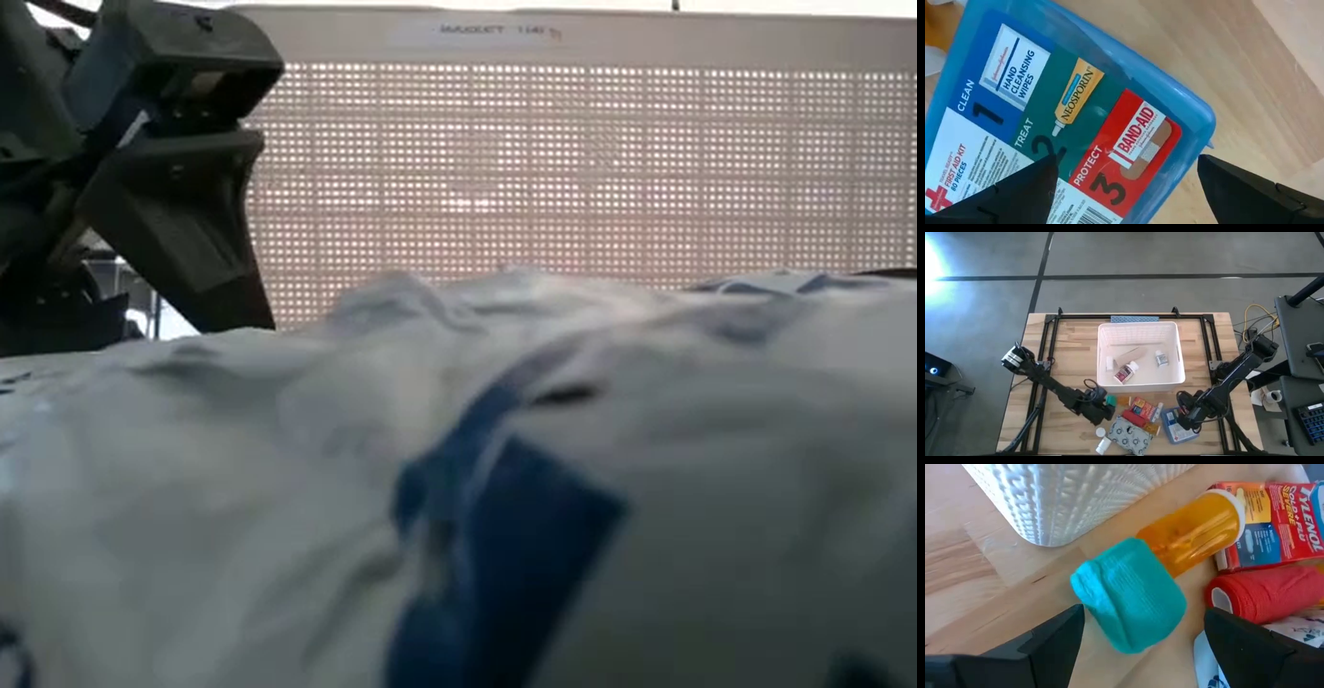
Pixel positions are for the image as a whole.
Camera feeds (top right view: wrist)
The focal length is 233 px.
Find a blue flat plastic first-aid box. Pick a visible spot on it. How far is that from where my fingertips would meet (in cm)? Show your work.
Where the fingertips would meet: pixel (1135, 168), depth ≈ 10.9 cm
Blue flat plastic first-aid box: pixel (1063, 136), depth ≈ 11.8 cm
Ahead = object depth − fingertip depth = 11.8 − 10.9 = 0.9 cm
Right of the fingertips ≈ -3.5 cm
Down from the fingertips ≈ -1.5 cm
Straight-line distance = √(ahead² + right² + down²) = √(0.9² + (-3.5)² + (-1.5)²) = 3.9 cm
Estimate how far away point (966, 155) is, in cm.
13.0
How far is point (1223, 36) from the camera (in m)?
0.13
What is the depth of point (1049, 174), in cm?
9.3
